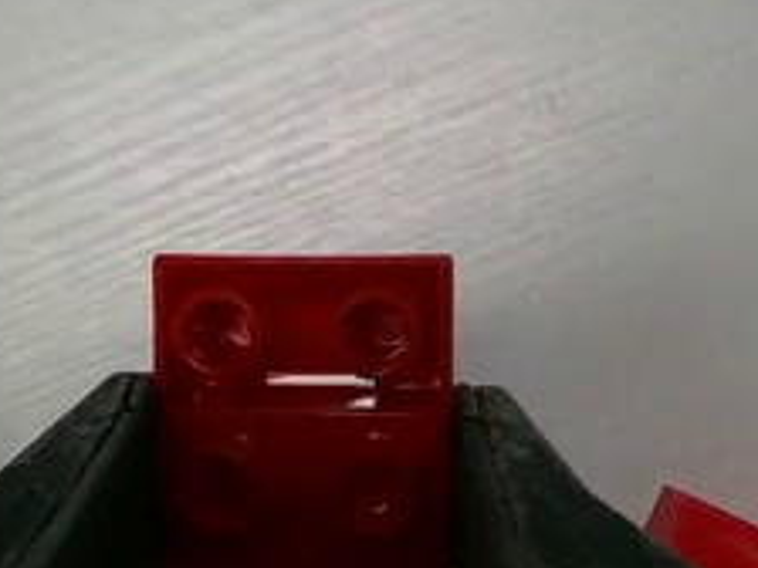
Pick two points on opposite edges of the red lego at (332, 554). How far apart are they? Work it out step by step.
Physical span ≈ 2.9 cm
Opposite edges: (167, 554), (448, 554)
Apparent span = 448 - 167 = 281 px
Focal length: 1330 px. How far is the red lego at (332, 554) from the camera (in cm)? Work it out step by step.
Depth = focal length · physical span / apparent span = 1330 · 2.9 / 281 = 13.7 cm
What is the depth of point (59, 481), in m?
0.109
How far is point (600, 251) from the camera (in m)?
0.221
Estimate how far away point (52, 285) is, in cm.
21.9
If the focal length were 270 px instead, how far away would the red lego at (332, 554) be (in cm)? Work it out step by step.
Depth = focal length · physical span / apparent span = 270 · 2.9 / 281 = 2.8 cm
